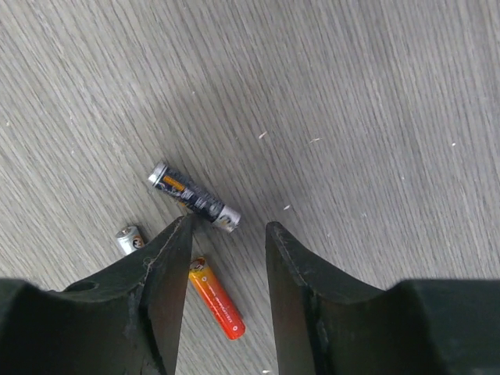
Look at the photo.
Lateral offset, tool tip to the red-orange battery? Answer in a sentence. Relative to the jaws, the side-to-side position of the red-orange battery is 0.8 centimetres to the left.
